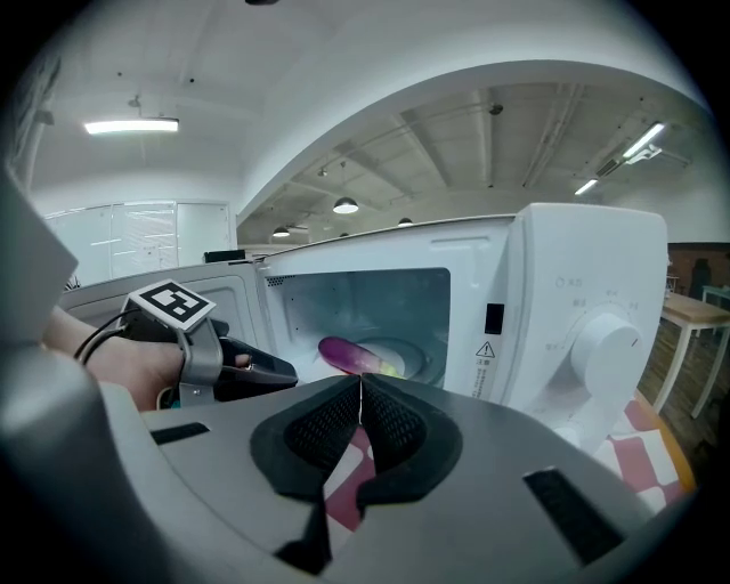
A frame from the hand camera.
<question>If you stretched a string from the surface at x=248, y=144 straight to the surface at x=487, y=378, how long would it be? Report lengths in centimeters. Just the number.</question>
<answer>403.4</answer>
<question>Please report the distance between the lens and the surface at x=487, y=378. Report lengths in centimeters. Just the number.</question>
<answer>11.0</answer>
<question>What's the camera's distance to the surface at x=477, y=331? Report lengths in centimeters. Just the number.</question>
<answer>11.3</answer>
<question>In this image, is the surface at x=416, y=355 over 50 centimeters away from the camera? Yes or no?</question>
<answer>no</answer>
